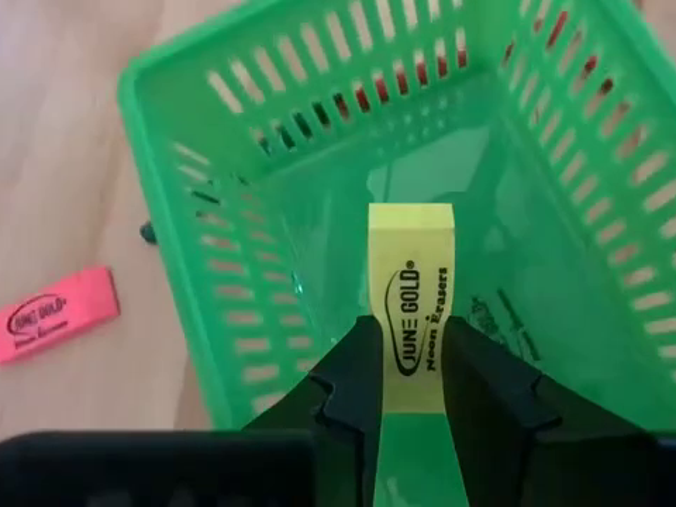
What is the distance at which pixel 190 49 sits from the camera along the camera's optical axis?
11.6cm

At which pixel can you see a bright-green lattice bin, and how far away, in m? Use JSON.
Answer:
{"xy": [602, 211], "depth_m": 0.118}

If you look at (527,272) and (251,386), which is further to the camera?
(527,272)

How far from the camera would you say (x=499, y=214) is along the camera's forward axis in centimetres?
14.1

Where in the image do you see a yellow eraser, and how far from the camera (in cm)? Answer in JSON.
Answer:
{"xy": [411, 303], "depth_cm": 10.0}

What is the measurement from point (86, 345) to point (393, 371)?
124 mm

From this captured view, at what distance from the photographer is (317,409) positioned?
0.208 ft

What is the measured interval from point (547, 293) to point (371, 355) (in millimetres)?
76

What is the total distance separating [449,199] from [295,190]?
53 millimetres

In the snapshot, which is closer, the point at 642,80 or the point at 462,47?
the point at 642,80

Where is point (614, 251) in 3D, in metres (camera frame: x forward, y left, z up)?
(0.118, -0.075, 0.001)

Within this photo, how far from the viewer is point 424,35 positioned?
0.442 feet

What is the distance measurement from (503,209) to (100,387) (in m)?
0.150

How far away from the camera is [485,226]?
0.142 metres

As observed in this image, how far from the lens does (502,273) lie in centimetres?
13.7

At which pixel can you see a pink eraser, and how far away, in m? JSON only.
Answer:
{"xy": [49, 314], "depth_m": 0.170}

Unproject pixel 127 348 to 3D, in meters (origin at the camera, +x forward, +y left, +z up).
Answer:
(0.166, 0.074, -0.034)

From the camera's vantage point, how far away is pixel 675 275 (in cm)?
10.0

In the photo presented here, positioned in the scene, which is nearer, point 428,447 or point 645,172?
point 645,172

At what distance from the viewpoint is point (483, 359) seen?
80mm
